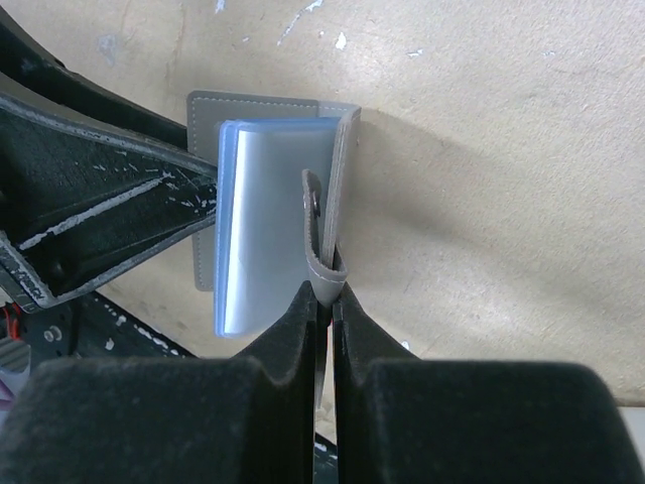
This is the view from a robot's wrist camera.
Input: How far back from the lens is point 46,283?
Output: Somewhere near 12.8cm.
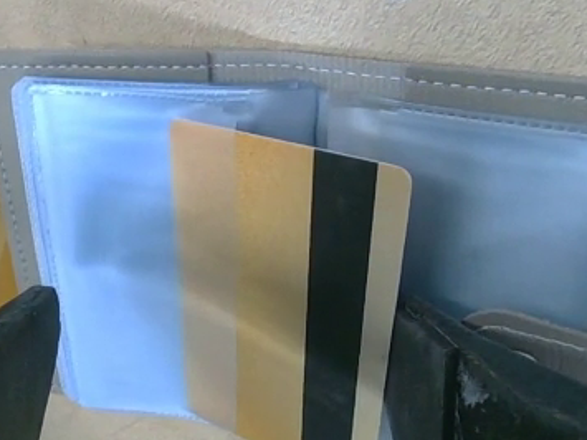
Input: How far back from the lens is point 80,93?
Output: Somewhere near 13.8cm.
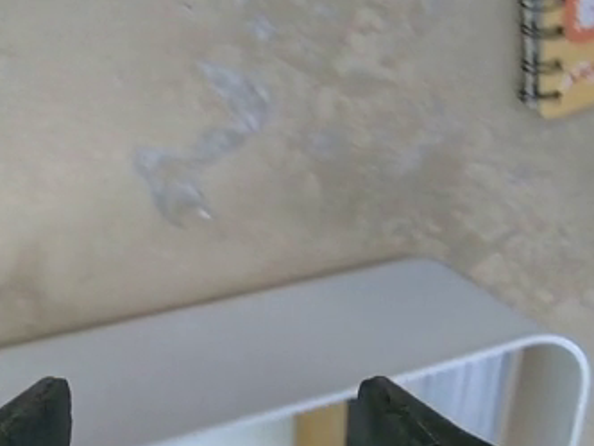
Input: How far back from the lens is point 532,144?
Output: Somewhere near 31.6cm.
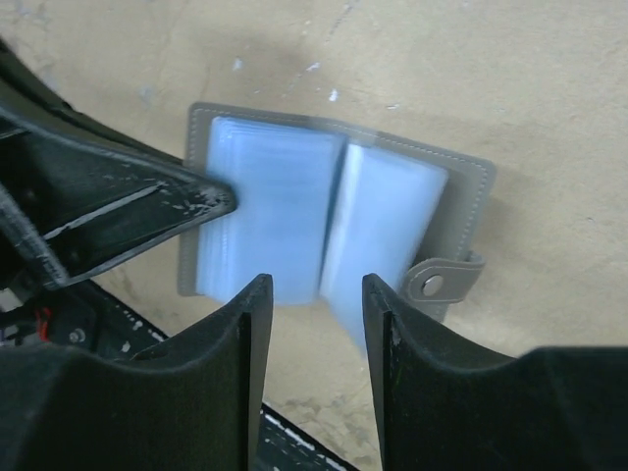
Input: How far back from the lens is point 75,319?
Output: Somewhere near 35.9cm.
